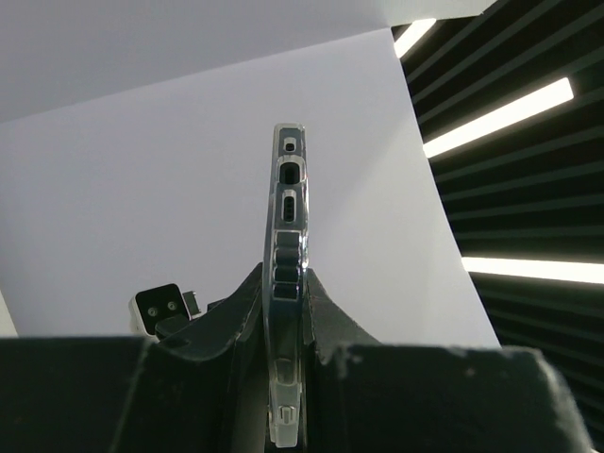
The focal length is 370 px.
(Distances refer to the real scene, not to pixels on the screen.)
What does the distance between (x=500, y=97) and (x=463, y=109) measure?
28.2 centimetres

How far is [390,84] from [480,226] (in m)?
1.963

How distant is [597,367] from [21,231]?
272.8 centimetres

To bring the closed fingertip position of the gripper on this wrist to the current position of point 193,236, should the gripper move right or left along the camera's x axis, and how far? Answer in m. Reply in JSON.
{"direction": "left", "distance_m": 0.210}

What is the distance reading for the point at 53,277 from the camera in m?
0.687

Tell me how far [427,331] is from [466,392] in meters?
0.914

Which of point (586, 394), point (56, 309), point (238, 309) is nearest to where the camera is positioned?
point (238, 309)

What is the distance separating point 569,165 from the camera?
1831 mm

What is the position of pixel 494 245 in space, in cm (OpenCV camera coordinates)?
(131.7, 10.2, 249.1)

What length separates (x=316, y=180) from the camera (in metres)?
0.832

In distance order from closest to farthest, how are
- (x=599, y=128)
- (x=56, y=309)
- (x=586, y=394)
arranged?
(x=56, y=309) → (x=599, y=128) → (x=586, y=394)

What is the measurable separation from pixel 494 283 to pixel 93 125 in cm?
264.5

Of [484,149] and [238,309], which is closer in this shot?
[238,309]

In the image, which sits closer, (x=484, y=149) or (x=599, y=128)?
(x=599, y=128)

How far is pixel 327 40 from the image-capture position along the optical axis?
84.3 cm

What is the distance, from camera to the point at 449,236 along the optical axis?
2.990 ft

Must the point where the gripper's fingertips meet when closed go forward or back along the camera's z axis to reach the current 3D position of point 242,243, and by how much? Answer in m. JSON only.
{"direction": "forward", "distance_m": 0.628}

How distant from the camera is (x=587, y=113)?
1680 mm

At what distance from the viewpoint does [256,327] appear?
0.306ft

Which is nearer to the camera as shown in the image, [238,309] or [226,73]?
[238,309]

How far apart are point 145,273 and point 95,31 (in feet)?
1.378

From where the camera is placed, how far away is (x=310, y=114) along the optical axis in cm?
83.6

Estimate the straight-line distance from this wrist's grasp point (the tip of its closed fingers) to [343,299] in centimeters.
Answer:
70.0

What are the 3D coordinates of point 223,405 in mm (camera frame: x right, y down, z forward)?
(-12, 28, 59)

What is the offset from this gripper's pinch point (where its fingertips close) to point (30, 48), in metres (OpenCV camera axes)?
(-0.385, -0.281, 0.382)

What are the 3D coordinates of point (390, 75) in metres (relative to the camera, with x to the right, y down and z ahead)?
(0.219, -0.377, 0.895)

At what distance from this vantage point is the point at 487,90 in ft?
6.899
